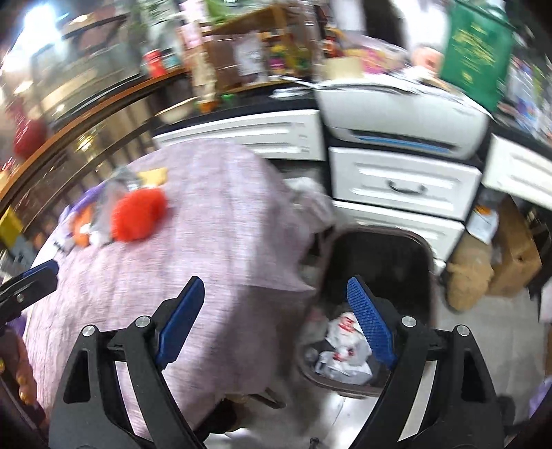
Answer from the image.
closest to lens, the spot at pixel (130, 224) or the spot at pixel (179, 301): spot at pixel (179, 301)
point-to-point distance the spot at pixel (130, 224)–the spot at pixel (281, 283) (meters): 0.189
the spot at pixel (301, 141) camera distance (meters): 0.551
